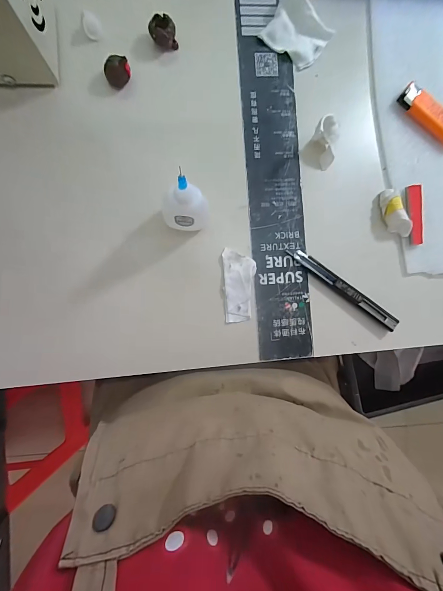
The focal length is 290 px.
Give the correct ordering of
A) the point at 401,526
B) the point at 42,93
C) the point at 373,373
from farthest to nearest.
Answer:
the point at 373,373
the point at 42,93
the point at 401,526

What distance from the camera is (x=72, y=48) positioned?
29.2cm

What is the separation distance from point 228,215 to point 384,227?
176mm

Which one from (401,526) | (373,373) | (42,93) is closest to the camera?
(401,526)

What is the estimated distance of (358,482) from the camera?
174 millimetres

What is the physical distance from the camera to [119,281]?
312 mm

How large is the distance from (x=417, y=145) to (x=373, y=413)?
3.189ft

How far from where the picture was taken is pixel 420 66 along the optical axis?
0.322 m

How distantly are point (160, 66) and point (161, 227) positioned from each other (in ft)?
0.555

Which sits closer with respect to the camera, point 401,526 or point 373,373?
point 401,526

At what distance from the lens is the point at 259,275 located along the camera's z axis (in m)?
0.310

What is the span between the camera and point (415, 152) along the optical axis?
1.060 ft

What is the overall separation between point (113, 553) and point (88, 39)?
42.5 cm

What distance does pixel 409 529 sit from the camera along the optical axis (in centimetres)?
16.2

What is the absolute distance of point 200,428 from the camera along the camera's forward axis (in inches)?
7.81

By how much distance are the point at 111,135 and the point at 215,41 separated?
0.151 metres

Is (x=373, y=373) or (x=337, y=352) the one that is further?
(x=373, y=373)

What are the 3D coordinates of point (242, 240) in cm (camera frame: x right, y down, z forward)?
(2.3, -5.9, 31.0)

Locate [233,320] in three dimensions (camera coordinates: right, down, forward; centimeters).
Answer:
(1.3, 2.6, 30.7)

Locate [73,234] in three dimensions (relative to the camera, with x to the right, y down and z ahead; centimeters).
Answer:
(-14.7, -6.1, 28.9)

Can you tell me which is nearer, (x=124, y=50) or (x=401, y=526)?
(x=401, y=526)

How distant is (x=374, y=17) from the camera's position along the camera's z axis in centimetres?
31.9

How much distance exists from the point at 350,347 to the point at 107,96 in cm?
36.7
